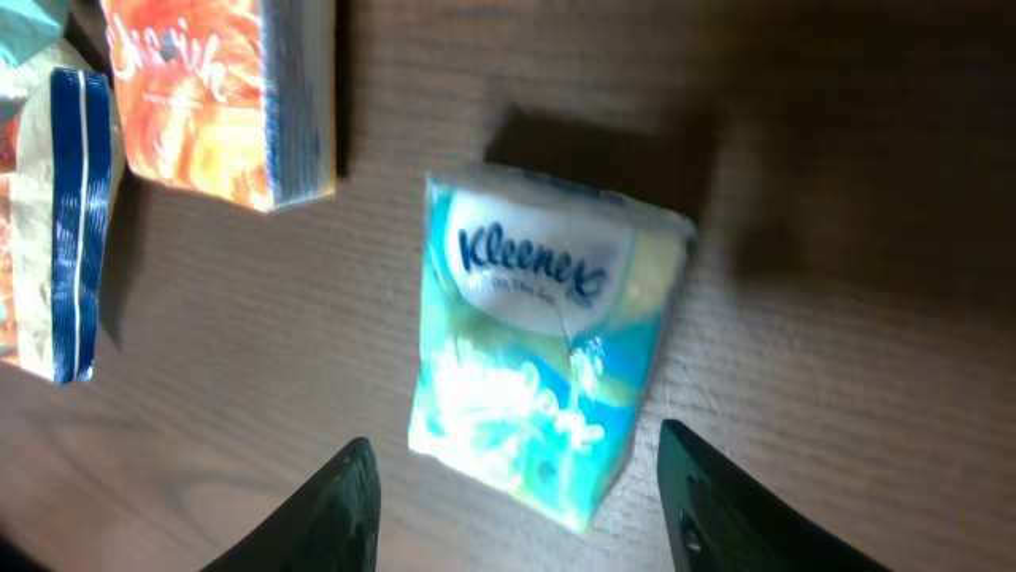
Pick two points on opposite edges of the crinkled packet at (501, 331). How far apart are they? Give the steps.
Physical size ≈ 4.6 cm
Opposite edges: (421, 307), (647, 377)
Size in pixels = √((647 - 421)² + (377 - 307)²) = 237 px
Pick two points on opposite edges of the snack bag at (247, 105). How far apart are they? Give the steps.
Physical size ≈ 5.2 cm
Opposite edges: (119, 105), (334, 105)
Size in pixels = 334 - 119 = 215 px
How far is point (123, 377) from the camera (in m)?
0.228
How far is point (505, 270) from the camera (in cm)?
9.6
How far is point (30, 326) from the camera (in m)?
0.184
